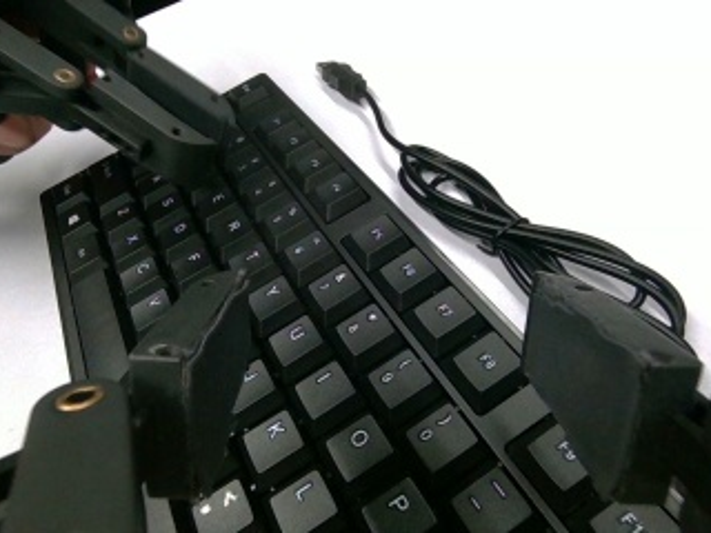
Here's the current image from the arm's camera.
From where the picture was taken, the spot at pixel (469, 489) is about 4.4 in away.
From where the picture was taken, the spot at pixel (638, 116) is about 7.9 in away.
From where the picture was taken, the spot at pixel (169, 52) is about 12.6 in away.
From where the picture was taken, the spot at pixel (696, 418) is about 2.6 in away.
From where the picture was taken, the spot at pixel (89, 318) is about 6.8 in away.
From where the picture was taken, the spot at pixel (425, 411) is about 5.0 in away.
